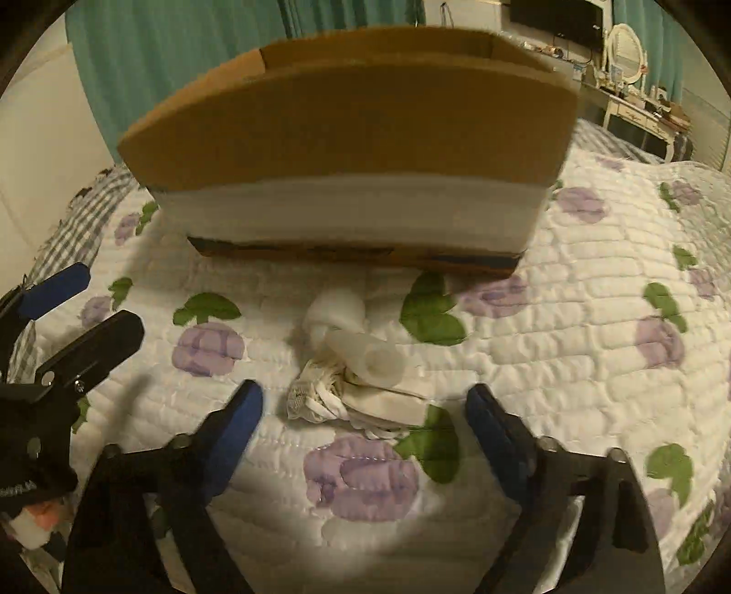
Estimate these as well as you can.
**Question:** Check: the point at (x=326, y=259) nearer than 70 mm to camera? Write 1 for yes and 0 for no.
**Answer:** 0

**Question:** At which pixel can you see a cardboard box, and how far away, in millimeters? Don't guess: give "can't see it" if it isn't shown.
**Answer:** (x=347, y=137), 83 mm

